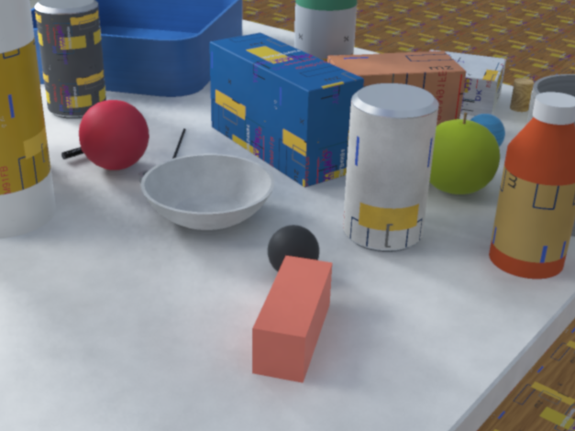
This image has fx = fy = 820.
A straight line from the ball at pixel [114, 135] to the bottle at pixel [539, 191] would be 37.2 cm long.
The distance of the block at pixel [292, 319] from the cylinder at pixel [521, 94] is about 52.2 cm.
In the comparison between the cylinder at pixel [521, 94] and the spot at pixel [359, 142], the closer to the camera is the spot at pixel [359, 142].
The 3D distance between the spot at pixel [216, 190] and the spot at pixel [359, 142] comes to 16.4 cm.
